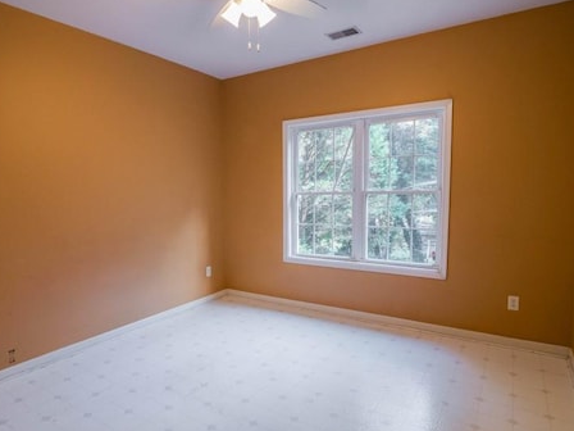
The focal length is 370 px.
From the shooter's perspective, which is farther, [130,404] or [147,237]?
[147,237]

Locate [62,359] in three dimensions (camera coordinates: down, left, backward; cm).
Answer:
(117, 182, -278)

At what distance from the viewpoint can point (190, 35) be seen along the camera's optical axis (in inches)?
125

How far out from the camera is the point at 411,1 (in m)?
2.85

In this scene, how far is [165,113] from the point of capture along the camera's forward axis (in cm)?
376

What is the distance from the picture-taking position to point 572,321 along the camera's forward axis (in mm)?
3066

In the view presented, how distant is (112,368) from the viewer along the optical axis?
267cm

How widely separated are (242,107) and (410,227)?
233 cm

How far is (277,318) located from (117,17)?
307 centimetres

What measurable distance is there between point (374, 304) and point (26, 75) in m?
3.62

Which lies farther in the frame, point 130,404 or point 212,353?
point 212,353

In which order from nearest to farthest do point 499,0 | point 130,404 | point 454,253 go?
point 130,404 → point 499,0 → point 454,253

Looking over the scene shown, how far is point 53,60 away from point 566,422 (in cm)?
420

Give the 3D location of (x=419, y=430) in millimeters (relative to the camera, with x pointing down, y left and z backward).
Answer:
(1194, -723, -2117)

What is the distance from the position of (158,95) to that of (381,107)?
219 centimetres

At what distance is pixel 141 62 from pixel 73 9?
854 mm

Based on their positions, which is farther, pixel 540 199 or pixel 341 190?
pixel 341 190

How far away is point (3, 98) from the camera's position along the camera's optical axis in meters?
2.46

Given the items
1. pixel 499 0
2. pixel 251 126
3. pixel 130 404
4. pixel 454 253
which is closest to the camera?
pixel 130 404

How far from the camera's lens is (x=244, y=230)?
14.8 ft

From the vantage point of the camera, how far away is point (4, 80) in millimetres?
2462

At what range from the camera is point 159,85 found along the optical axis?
12.0ft

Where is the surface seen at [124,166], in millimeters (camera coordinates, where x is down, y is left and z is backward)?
(-461, 1529, -3339)
